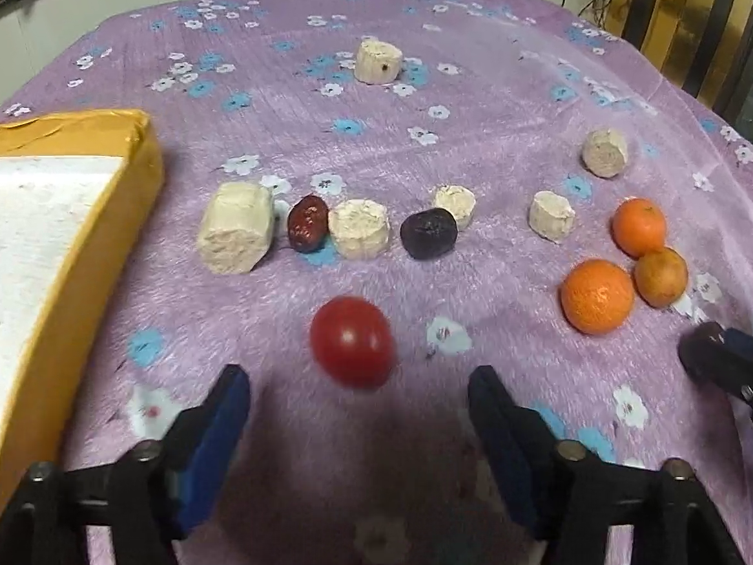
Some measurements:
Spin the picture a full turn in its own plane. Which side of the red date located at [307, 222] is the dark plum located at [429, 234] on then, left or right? right
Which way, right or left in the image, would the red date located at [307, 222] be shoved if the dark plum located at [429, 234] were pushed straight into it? left
